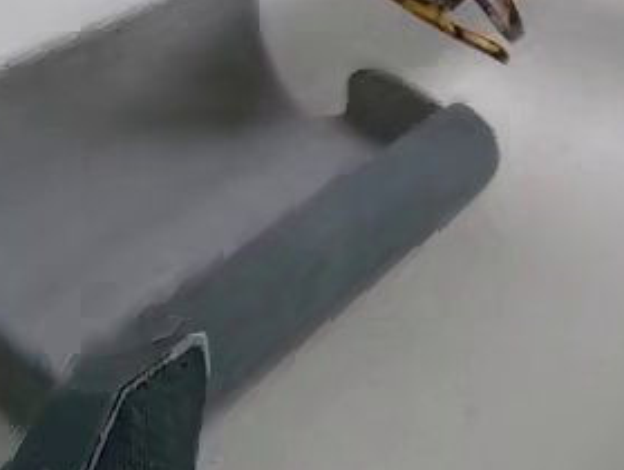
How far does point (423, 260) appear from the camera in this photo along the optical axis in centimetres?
25.0

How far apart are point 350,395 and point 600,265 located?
0.296ft

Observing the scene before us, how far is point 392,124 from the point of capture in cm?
28.6

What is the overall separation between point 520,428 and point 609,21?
22.8 centimetres

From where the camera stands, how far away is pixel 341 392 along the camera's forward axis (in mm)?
211

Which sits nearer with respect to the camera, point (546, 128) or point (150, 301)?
point (150, 301)

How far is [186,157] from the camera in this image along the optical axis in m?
0.28

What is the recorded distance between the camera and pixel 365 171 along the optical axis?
0.23m

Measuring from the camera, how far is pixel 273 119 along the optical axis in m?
0.29

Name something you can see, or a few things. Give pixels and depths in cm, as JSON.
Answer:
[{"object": "case", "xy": [142, 195], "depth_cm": 26.2}]

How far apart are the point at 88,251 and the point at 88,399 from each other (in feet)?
0.57

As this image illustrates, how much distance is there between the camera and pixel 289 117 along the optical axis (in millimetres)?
296

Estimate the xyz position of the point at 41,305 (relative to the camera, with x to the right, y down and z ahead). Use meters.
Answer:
(-0.069, 0.018, 0.229)

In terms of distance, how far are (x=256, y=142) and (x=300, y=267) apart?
0.09 meters

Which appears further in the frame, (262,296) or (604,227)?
(604,227)

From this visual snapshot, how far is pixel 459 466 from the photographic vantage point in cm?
19.6

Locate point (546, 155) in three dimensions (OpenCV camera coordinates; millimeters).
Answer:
(79, -26, 292)
